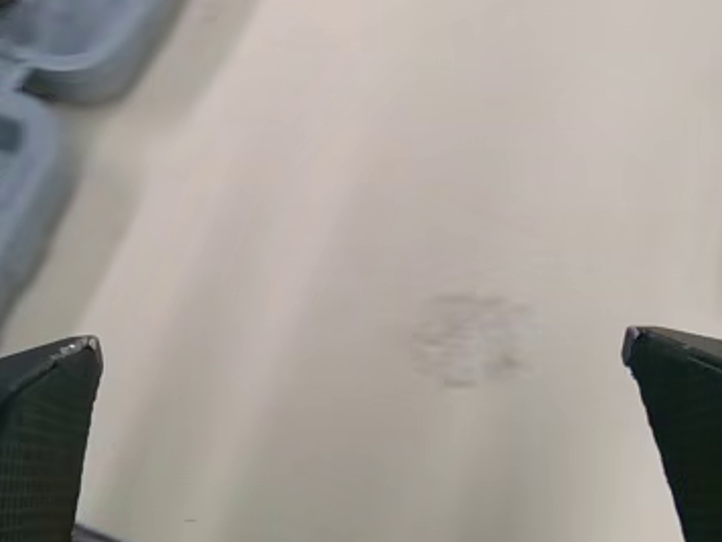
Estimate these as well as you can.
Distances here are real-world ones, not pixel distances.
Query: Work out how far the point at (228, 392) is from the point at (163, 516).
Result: around 3.1 cm
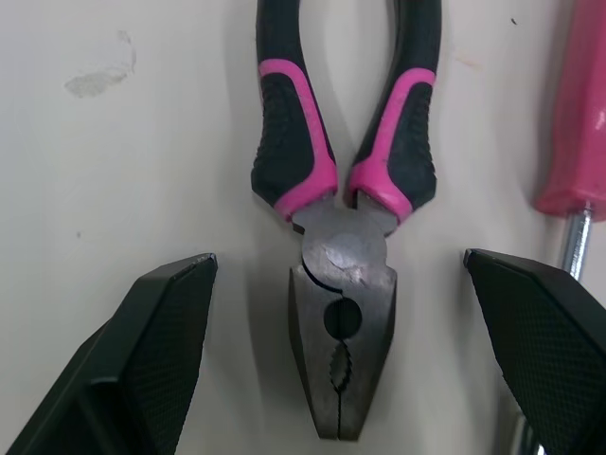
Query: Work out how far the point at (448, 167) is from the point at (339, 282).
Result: around 5.0 cm
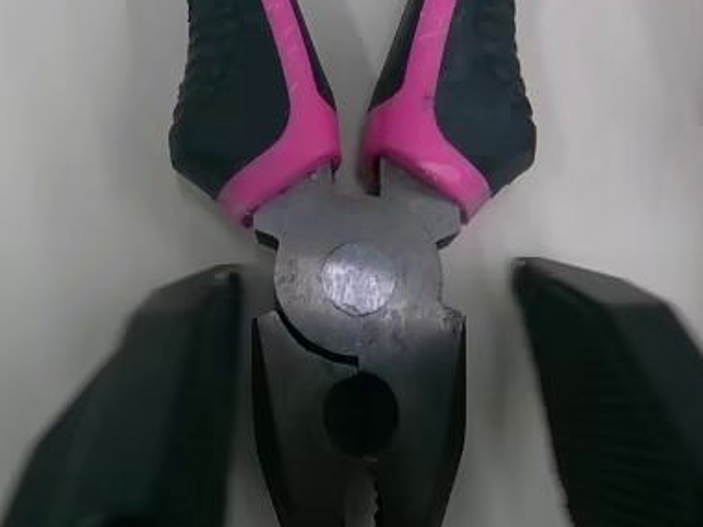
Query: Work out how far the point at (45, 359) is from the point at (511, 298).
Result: around 6.6 cm
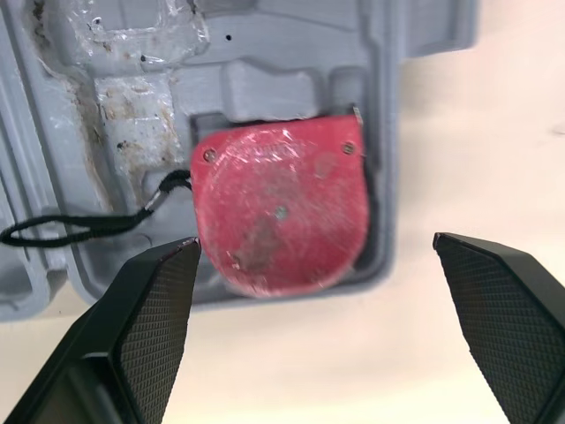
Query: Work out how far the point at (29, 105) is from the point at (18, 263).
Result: around 6.2 cm
